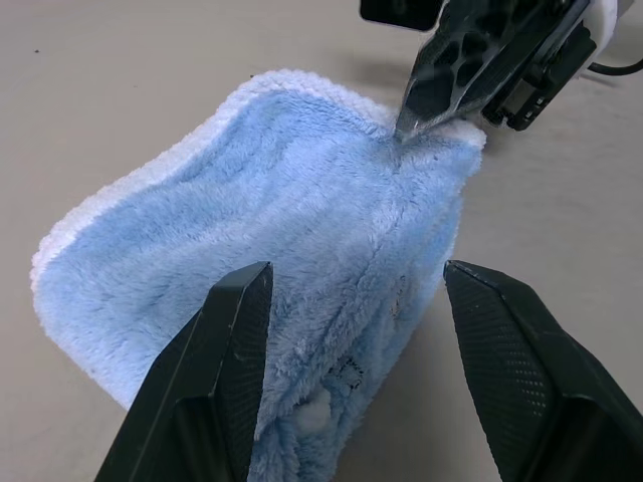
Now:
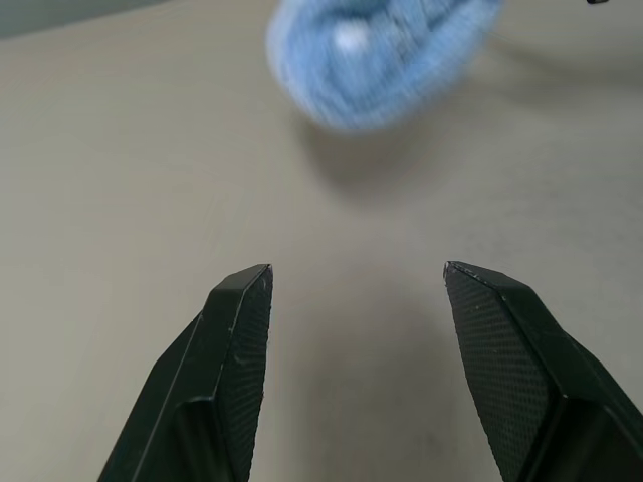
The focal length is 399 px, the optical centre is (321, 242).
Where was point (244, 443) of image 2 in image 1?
on the gripper
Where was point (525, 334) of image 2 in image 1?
on the gripper
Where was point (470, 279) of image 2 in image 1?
on the gripper
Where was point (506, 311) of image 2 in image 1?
on the gripper
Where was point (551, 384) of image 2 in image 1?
on the gripper
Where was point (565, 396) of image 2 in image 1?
on the gripper
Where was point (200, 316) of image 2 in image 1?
on the gripper
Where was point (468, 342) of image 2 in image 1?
on the gripper
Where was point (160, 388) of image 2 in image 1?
on the gripper
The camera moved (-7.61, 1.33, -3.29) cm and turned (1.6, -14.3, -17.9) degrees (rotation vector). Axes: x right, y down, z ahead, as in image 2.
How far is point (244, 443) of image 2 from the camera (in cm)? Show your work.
Same point in image 1: it moves with the camera, so can't triangulate
Depth by eye ≈ 7.1 cm
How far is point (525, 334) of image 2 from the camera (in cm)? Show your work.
Same point in image 1: it moves with the camera, so can't triangulate
Depth by eye ≈ 6.7 cm
